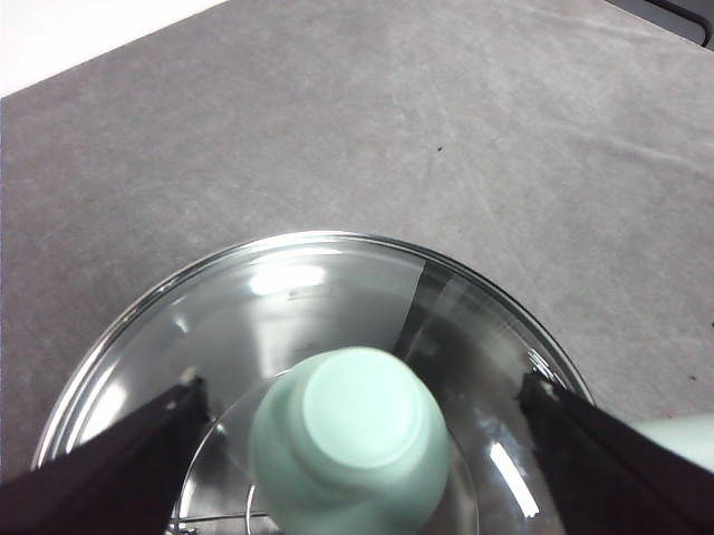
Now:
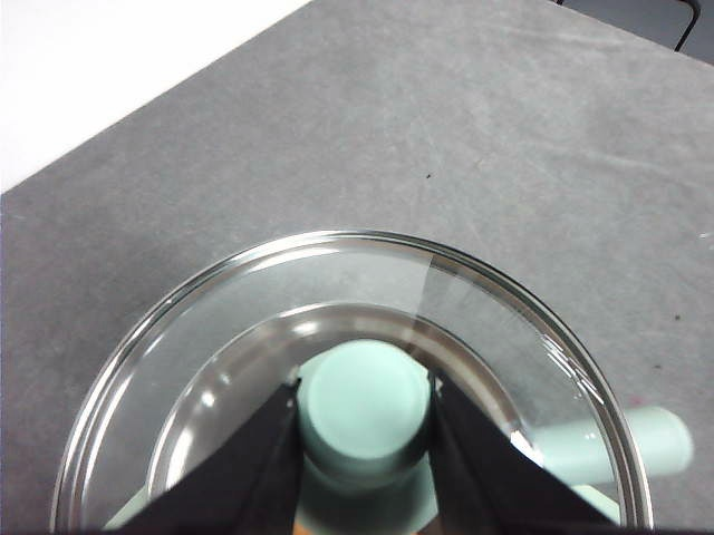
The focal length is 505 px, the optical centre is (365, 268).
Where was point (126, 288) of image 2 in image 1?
[77, 240]
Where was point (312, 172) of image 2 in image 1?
[309, 132]
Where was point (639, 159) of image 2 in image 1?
[670, 153]
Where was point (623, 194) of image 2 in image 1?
[653, 187]
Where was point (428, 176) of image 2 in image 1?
[440, 149]
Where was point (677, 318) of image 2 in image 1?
[712, 325]
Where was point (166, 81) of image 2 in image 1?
[152, 22]
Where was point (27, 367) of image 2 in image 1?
out of view
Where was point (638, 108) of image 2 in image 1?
[668, 101]
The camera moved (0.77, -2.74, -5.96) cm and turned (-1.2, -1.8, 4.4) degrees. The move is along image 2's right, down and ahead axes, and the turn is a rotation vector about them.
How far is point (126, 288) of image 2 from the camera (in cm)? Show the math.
In image 1: (77, 240)
Lens distortion: small
Without the rotation = (77, 240) rotated by (1.2, 1.8, -4.4) degrees = (96, 251)
Disparity in y = 251 - 288 = -37 px
Pixels from centre = 251 - 268 = -17 px
Depth = (focal length · move down - pixels from centre · move ahead) / disparity = (505 · (-2.74) - (-17) · (-5.96)) / (-37) = (-1383.7 - 101.32) / (-37) = -1485.02 / (-37) = 40.1 cm
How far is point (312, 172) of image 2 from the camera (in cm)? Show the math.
In image 1: (309, 132)
Lens distortion: small
Without the rotation = (309, 132) rotated by (1.2, 1.8, -4.4) degrees = (314, 125)
Disparity in y = 125 - 172 = -47 px
Pixels from centre = 125 - 268 = -143 px
Depth = (focal length · move down - pixels from centre · move ahead) / disparity = (505 · (-2.74) - (-143) · (-5.96)) / (-47) = (-1383.7 - 852.28) / (-47) = -2235.98 / (-47) = 47.6 cm
